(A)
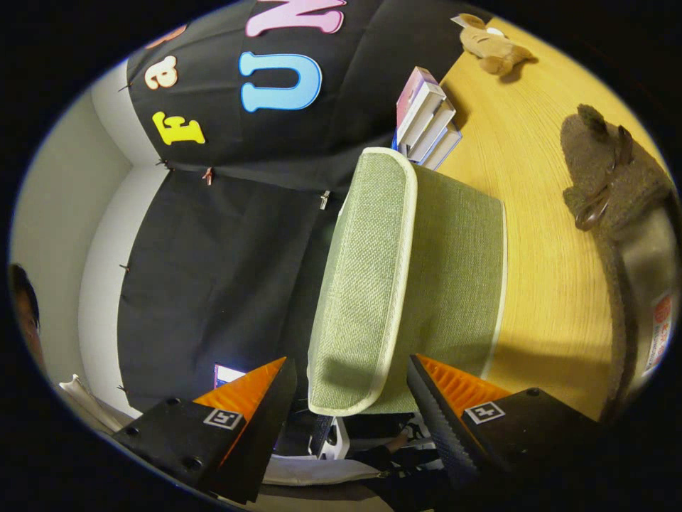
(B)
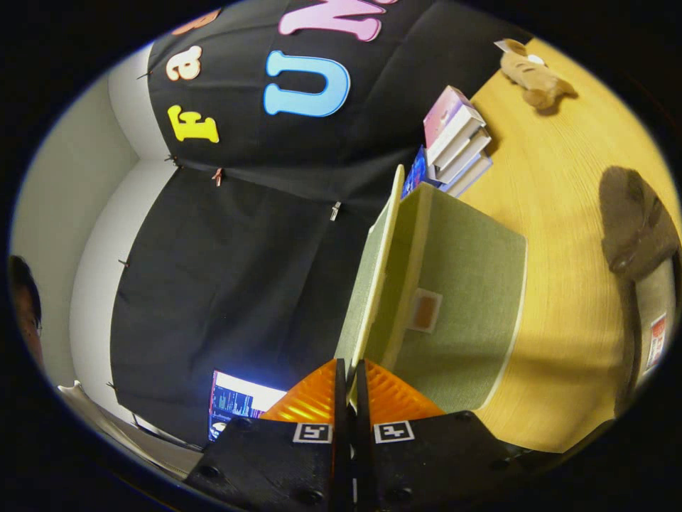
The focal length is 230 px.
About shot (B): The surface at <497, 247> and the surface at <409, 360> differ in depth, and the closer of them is the surface at <409, 360>.
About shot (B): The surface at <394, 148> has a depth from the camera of 81 cm.
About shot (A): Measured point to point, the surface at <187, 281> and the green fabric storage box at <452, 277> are 130 cm apart.
